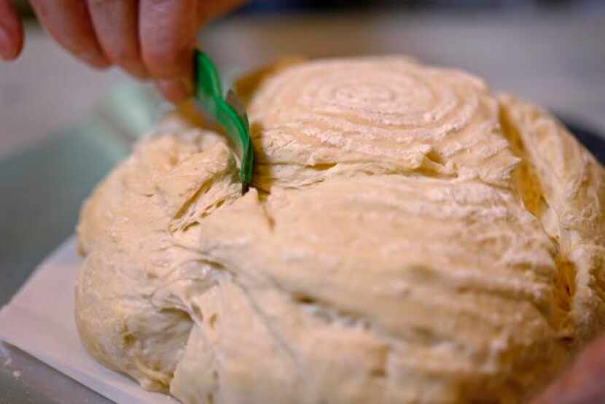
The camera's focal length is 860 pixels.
Q1. What is the distance between the camera and the green plastic tool at (x=224, y=113)? (Unit: meters) Round it.
A1. 0.40 m.

